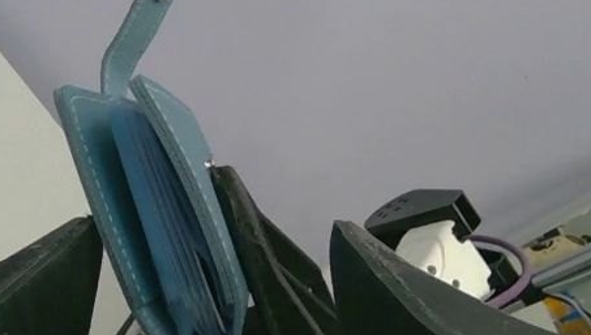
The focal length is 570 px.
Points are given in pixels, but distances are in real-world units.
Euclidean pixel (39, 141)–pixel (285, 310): 637 millimetres.
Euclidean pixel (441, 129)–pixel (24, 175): 553 millimetres.
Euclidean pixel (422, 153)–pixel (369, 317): 727 millimetres.
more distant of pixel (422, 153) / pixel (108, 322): Pixel (422, 153).
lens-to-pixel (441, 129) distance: 802 millimetres.
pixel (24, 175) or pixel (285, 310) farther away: Pixel (24, 175).
